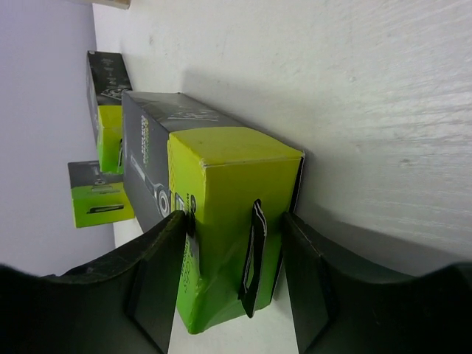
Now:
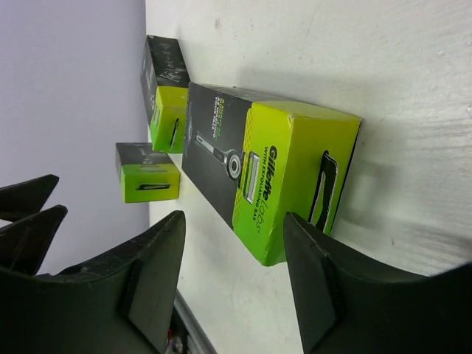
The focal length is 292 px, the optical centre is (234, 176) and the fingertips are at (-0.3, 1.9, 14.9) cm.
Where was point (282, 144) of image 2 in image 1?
[199, 196]
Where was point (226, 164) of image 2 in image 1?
[157, 199]
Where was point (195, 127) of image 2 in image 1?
[128, 147]
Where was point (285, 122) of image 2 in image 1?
[199, 170]
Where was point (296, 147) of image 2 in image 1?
[213, 202]
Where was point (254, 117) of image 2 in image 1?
[173, 152]
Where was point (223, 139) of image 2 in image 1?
[152, 166]
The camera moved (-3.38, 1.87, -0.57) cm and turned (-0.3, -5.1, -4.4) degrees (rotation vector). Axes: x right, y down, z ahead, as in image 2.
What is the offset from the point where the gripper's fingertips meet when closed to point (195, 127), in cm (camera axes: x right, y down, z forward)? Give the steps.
Same point in image 1: (128, 147)
Lens distortion: small
Without the rotation = (128, 147) rotated by (0.3, 5.1, 4.4) degrees = (159, 139)
Parallax in x = 159 - 195 = -36 px
Pixels from centre = 159 - 234 = -75 px
Depth = (focal length * move right - pixels from centre * move ahead) / parallax = (292 * (-3.38) - (-75) * (-0.57)) / (-36) = (-986.96 - 42.75) / (-36) = -1029.71 / (-36) = 28.6 cm
Right of the camera = (x - centre x) * depth / focal length = (195 - 234) * 28.6 / 292 = -3.8 cm
Down from the camera = (y - centre y) * depth / focal length = (127 - 176) * 28.6 / 292 = -4.8 cm
From the fingertips = (right, down, depth) - fingertips = (-3.8, -4.8, 28.6) - (-0.3, 1.9, 14.9) = (-3.5, -6.7, 13.7) cm
Is that point where the fingertips would close? no
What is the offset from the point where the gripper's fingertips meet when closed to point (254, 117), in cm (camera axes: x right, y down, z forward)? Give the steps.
Same point in image 1: (173, 152)
Lens distortion: small
Without the rotation = (173, 152) rotated by (0.3, 5.1, 4.4) degrees = (202, 147)
Parallax in x = 202 - 254 = -52 px
Pixels from centre = 202 - 234 = -32 px
Depth = (focal length * move right - pixels from centre * move ahead) / parallax = (292 * (-3.38) - (-32) * (-0.57)) / (-52) = (-986.96 - 18.24) / (-52) = -1005.2 / (-52) = 19.3 cm
Right of the camera = (x - centre x) * depth / focal length = (254 - 234) * 19.3 / 292 = 1.3 cm
Down from the camera = (y - centre y) * depth / focal length = (117 - 176) * 19.3 / 292 = -3.9 cm
From the fingertips = (right, down, depth) - fingertips = (1.3, -3.9, 19.3) - (-0.3, 1.9, 14.9) = (1.6, -5.8, 4.4) cm
Is that point where the fingertips would close? no
